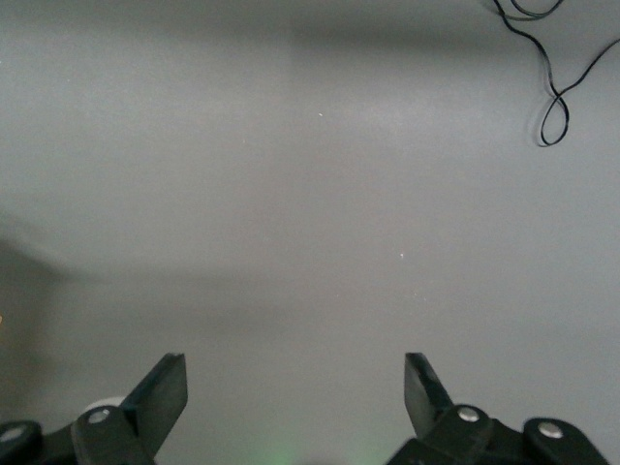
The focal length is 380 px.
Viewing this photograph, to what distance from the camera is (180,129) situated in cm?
58.5

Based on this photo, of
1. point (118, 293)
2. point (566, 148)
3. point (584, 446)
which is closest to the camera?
point (584, 446)

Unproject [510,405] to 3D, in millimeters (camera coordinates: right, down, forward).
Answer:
(347, 302, 653)

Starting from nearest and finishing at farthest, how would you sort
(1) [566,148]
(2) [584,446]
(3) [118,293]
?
(2) [584,446] → (1) [566,148] → (3) [118,293]

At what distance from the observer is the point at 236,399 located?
2.192 ft

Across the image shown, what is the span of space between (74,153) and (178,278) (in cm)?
26.1

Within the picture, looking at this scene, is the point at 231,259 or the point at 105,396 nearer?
the point at 231,259

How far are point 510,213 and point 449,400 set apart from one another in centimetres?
55.6

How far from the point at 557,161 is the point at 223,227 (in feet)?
1.759

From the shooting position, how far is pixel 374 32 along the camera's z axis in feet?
1.809

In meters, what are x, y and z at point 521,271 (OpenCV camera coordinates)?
(0.342, 0.062, 0.609)

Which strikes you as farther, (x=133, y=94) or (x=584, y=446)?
(x=133, y=94)

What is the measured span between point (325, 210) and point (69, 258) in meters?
0.442

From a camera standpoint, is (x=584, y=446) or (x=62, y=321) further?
(x=62, y=321)

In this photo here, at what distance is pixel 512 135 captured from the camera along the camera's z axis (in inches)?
22.49

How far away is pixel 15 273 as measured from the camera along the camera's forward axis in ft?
2.094

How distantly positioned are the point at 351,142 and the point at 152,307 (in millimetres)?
433

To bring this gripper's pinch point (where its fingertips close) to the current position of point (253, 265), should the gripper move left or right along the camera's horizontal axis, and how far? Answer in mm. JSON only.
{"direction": "left", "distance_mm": 87}

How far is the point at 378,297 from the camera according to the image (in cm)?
62.5

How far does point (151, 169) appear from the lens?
0.598 metres

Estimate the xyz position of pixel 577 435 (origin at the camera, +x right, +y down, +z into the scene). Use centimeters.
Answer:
(6.9, 5.3, 9.7)

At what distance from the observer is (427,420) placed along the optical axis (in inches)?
4.59

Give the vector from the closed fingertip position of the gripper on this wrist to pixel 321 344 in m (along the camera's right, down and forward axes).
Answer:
(0.025, 0.130, 0.480)

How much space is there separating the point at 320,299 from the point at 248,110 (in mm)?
325

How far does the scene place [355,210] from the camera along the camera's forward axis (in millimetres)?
600

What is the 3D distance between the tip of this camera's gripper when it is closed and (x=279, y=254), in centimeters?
45.6

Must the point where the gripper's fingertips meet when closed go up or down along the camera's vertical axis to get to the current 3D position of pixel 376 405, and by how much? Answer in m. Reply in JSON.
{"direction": "down", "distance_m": 0.245}
